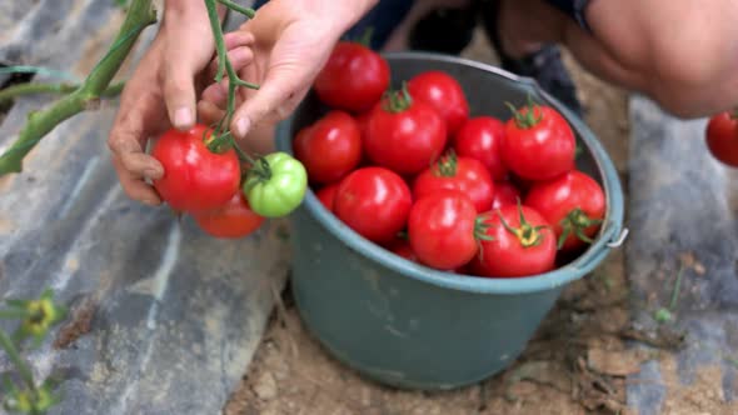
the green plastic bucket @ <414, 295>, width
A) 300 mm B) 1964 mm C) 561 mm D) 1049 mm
A
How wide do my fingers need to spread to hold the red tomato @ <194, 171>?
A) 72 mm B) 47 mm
A
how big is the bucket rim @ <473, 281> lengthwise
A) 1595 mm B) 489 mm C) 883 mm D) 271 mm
D
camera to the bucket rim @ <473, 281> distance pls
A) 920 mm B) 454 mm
A
